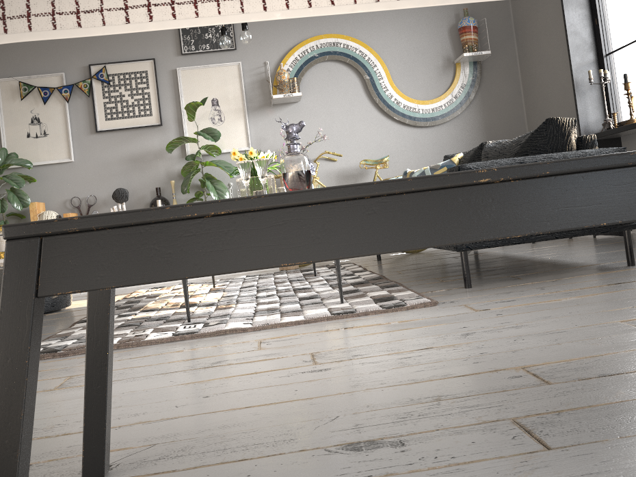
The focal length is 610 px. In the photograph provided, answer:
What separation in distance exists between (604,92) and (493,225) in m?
4.35

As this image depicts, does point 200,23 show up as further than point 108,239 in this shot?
No

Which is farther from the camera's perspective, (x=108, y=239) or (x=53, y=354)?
(x=53, y=354)

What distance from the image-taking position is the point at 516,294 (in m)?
2.55

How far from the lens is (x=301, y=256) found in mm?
748

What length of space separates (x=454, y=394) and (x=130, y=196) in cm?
449

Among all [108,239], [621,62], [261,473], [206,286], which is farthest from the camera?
[621,62]

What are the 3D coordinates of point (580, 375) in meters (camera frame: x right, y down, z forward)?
(0.59, 0.30, 1.38)

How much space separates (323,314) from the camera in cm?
251

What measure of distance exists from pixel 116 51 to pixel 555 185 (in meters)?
5.23

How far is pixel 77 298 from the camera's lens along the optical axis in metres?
4.89

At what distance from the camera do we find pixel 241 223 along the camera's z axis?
74 cm

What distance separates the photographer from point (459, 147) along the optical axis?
5593 mm

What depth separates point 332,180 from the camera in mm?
5493

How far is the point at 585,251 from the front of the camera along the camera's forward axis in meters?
3.86

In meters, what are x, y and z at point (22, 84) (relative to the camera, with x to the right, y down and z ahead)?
(-2.57, -1.34, 5.17)

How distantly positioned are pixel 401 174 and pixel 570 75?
164cm

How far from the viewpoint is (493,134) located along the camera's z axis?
562 centimetres

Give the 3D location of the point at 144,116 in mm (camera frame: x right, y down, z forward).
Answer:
(-1541, -1081, 5305)

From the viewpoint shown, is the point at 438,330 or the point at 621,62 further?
the point at 621,62

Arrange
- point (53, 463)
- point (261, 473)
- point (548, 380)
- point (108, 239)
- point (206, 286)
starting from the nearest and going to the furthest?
point (108, 239) → point (261, 473) → point (53, 463) → point (548, 380) → point (206, 286)

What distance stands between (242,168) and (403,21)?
10.8 feet

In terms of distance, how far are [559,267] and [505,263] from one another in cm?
50
